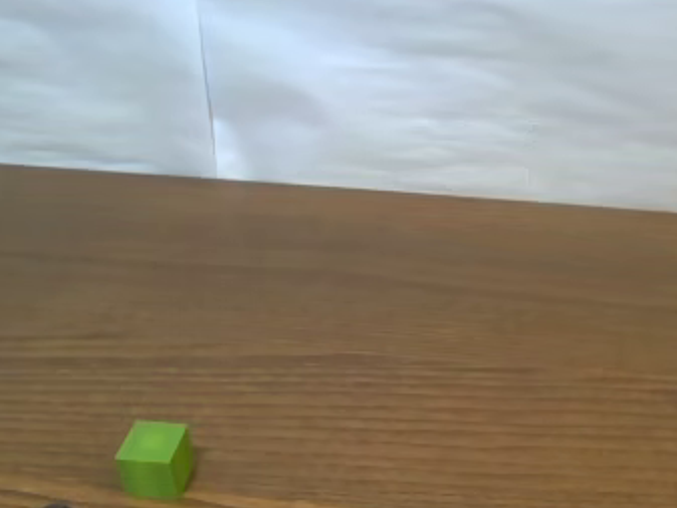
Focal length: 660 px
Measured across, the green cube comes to 0.035 m.
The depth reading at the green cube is 0.310 m.
